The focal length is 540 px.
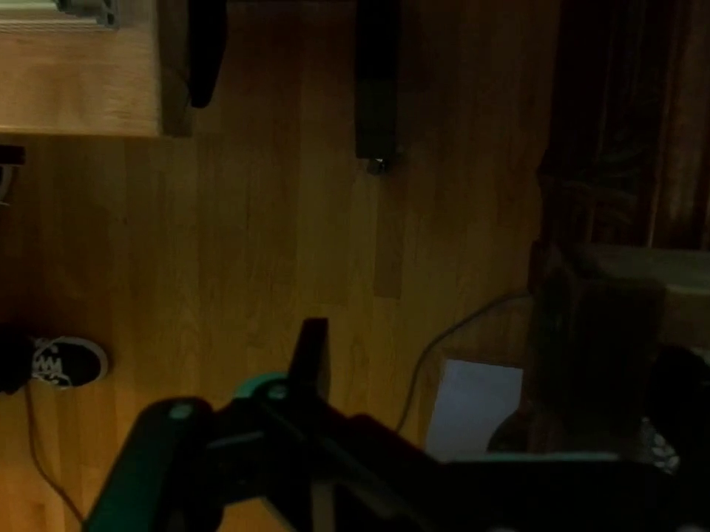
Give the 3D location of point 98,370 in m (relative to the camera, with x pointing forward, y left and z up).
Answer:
(1.294, 0.598, -0.245)

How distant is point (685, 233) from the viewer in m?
0.200

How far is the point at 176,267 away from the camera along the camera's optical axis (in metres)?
1.217

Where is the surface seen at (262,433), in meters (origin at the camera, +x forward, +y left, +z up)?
(0.111, 0.019, -0.034)

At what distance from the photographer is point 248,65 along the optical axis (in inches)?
42.60

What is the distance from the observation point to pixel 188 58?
0.290 meters

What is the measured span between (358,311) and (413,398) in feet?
0.717

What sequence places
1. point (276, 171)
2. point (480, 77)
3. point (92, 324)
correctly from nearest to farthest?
point (480, 77) < point (276, 171) < point (92, 324)

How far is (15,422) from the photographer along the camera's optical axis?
1421mm

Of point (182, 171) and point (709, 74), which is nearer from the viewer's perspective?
point (709, 74)

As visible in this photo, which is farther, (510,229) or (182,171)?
(182,171)

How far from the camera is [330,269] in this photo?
1125 millimetres

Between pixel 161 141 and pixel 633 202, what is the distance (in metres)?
1.054

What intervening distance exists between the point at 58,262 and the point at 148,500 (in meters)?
1.370

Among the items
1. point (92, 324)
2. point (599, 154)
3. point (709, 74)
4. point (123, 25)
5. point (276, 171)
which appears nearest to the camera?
point (709, 74)

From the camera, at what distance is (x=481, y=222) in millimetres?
1030

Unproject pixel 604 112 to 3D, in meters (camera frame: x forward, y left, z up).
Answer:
(0.408, -0.191, 0.117)

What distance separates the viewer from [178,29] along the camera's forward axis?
0.914ft

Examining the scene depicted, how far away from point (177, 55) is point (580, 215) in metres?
0.356

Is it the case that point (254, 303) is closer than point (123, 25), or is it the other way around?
point (123, 25)

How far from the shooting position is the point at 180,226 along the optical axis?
46.99 inches

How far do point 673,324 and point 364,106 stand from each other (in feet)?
2.671

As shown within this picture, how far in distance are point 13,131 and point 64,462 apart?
137.5 cm
